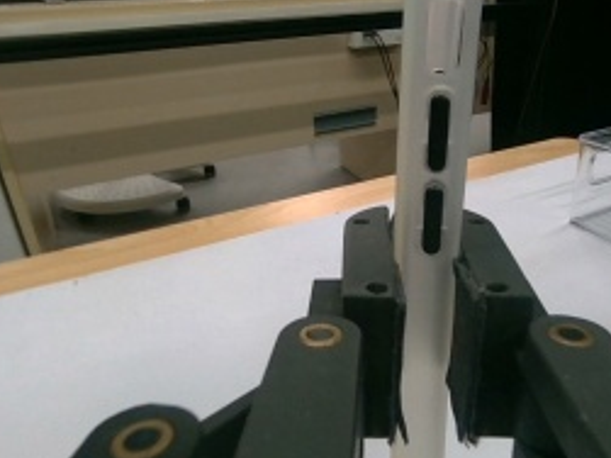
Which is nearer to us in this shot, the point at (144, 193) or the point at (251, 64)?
The point at (251, 64), by the look of it.
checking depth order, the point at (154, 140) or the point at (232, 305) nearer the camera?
The point at (232, 305), I think.
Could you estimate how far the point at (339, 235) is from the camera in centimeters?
It's roughly 42.4 centimeters from the lens.
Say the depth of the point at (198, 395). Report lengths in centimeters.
I'd estimate 27.8 centimeters.
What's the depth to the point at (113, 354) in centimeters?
The depth is 31.5 centimeters.
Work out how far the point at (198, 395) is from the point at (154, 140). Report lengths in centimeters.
approx 123.8 centimeters
